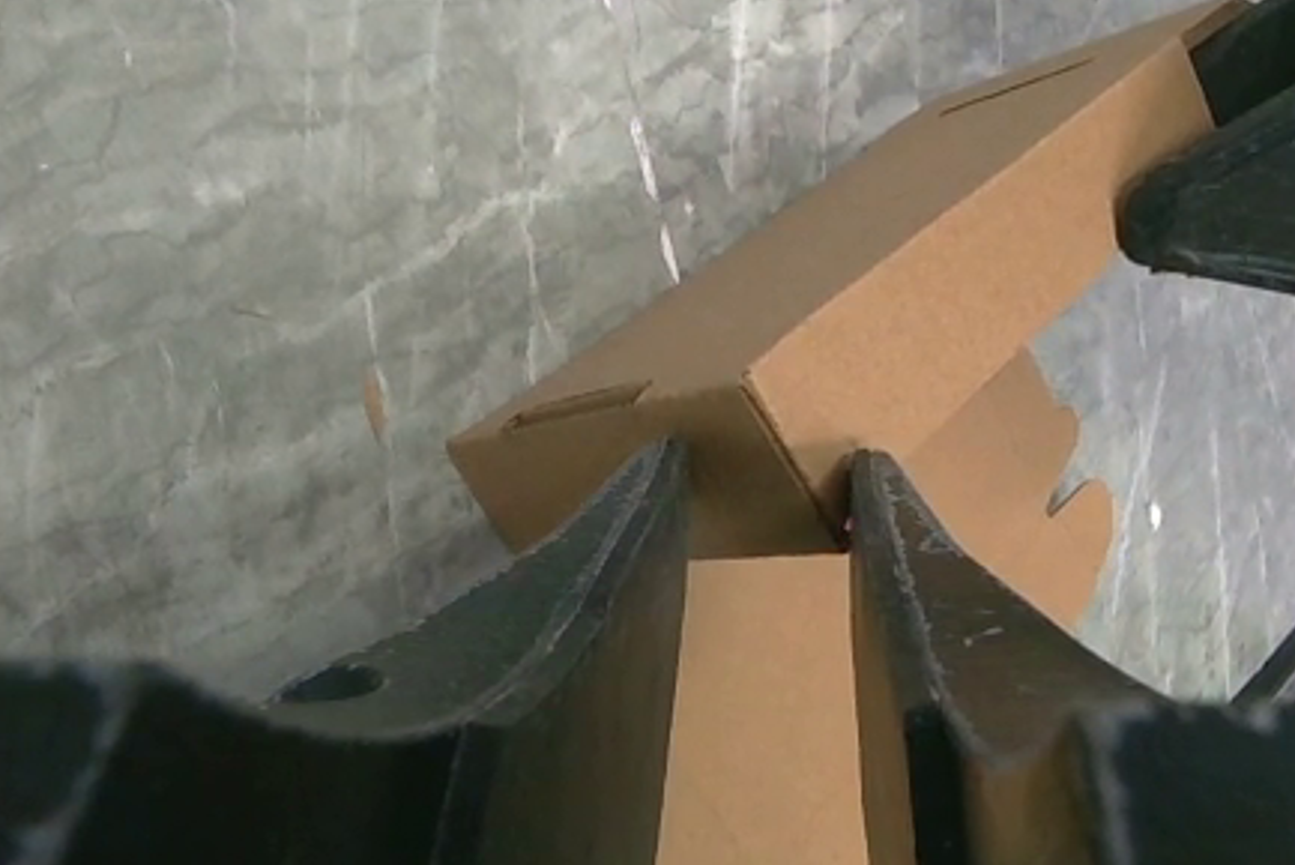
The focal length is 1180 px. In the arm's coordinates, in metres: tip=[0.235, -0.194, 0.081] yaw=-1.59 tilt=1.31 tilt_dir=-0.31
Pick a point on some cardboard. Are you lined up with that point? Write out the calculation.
Cardboard: at (764, 767)
Where the gripper would land if lowered straight down: (769, 473)
Offset right in the picture ~ 0.072 m
Offset up in the picture ~ -0.042 m
Picture right, in the arm's axes = (cos(yaw), sin(yaw)) = (cos(-1.59), sin(-1.59)) = (-0.019, -1.000)
Picture up, in the arm's axes = (-sin(yaw), cos(yaw)) = (1.000, -0.019)
Move = offset right * picture right + offset up * picture up = 0.072 * (-0.019, -1.000) + (-0.042) * (1.000, -0.019) = (-0.043, -0.071) m
New position = tip + move = (0.235, -0.194) + (-0.043, -0.071) = (0.192, -0.265) m
Length of the move = sqrt((-0.043)**2 + (-0.071)**2) = 0.083 m
Lined up (within 0.02 m)? 0.083 >= 0.02, so no
